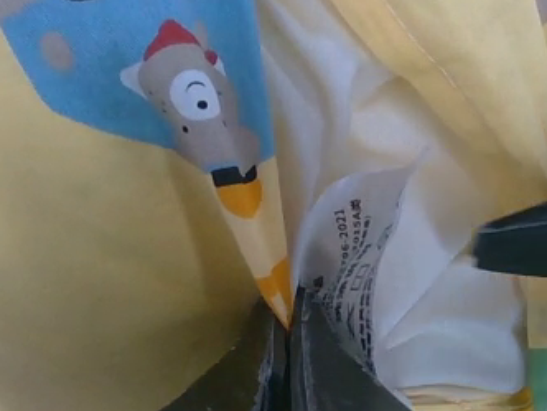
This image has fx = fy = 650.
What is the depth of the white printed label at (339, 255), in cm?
13.6
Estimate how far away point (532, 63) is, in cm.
14.4
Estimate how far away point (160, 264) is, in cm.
12.5
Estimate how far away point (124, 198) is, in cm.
12.0
